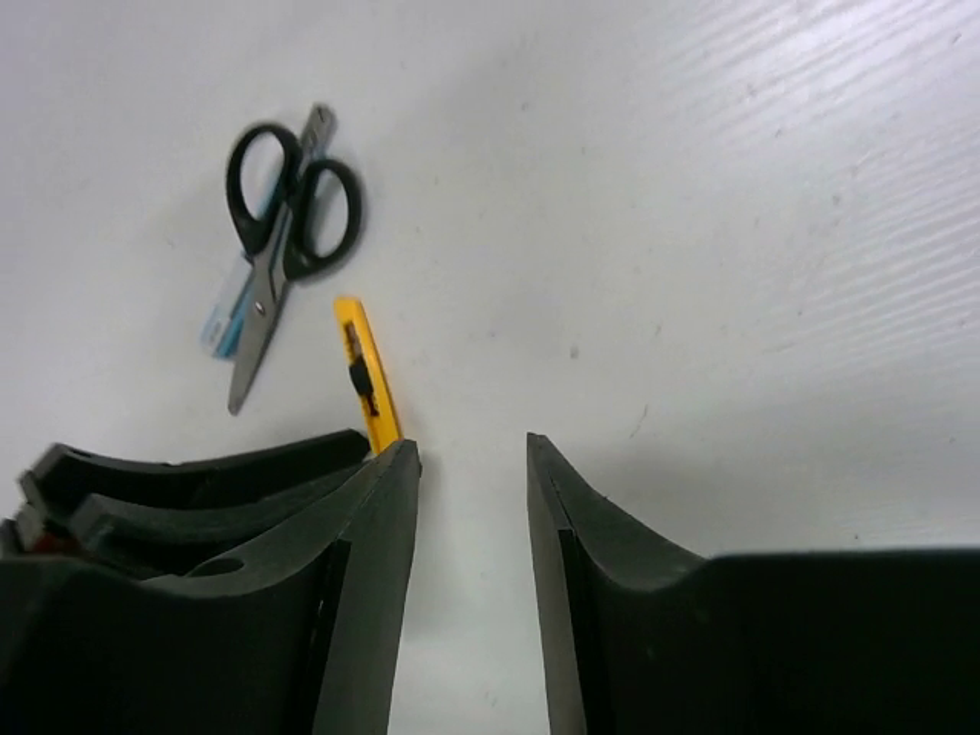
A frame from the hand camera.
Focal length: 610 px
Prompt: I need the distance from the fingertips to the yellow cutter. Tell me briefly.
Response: Approximately 130 mm.

